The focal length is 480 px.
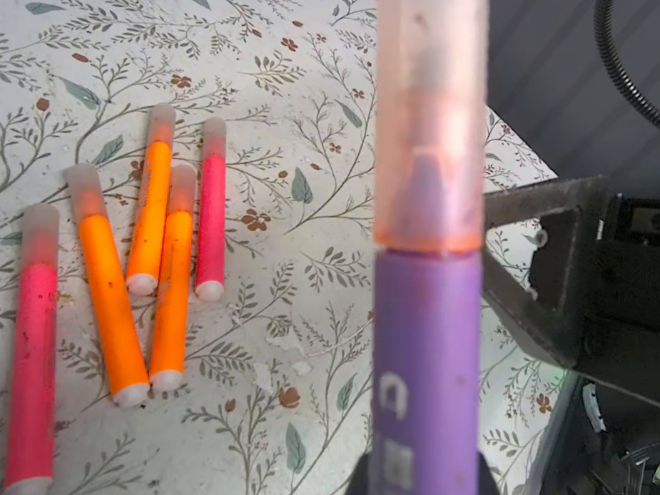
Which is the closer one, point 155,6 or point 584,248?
point 584,248

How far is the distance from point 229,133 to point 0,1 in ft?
0.544

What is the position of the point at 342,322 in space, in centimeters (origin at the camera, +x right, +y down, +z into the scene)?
(1.1, 4.6, 33.3)

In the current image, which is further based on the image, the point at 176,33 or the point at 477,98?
the point at 176,33

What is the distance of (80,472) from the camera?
0.244 meters

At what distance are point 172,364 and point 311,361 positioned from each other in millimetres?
81

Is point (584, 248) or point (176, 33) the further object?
point (176, 33)

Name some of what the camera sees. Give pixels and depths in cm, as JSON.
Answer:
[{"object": "purple pen", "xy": [426, 385], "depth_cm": 5.9}]

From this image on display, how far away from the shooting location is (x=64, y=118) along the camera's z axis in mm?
334

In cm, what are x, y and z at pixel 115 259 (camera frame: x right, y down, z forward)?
(-11.1, 0.5, 28.6)

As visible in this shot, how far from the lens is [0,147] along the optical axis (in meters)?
0.308

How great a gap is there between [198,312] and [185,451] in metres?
0.070

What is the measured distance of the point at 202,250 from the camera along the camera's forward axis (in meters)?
0.309

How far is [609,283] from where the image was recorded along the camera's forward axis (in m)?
0.165

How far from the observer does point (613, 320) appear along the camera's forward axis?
0.158 m

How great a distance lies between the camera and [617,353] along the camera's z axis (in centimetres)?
15.2

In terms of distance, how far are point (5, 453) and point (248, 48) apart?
32.8 cm

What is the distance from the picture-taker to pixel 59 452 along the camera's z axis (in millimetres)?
245
